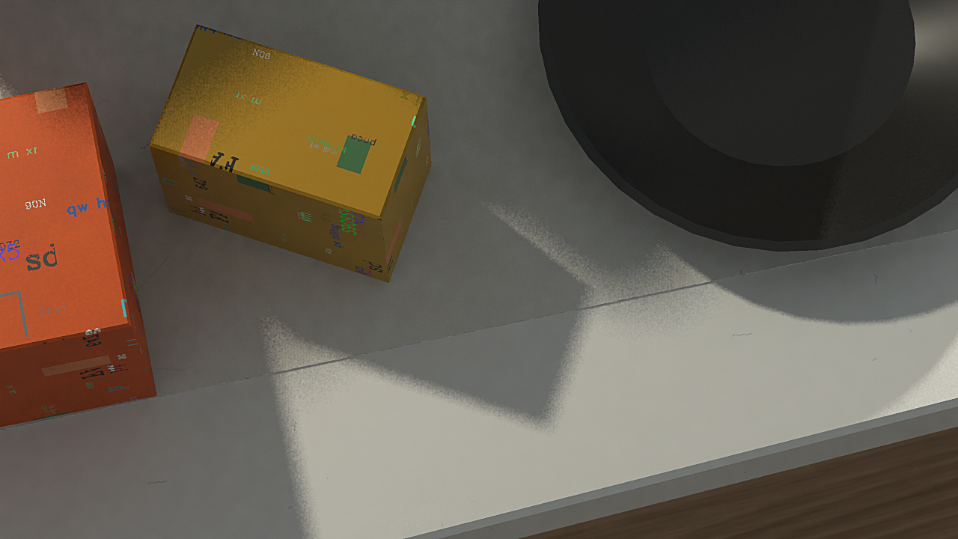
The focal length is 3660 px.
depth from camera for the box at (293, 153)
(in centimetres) 99.1 cm
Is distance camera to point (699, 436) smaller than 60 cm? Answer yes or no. no
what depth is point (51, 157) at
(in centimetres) 97.8 cm
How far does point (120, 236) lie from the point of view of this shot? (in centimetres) 100.2 cm
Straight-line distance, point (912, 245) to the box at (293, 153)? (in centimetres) 18.4 cm
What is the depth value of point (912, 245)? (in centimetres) 104.4 cm
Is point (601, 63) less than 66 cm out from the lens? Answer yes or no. no
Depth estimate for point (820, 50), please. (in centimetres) 105.7 cm
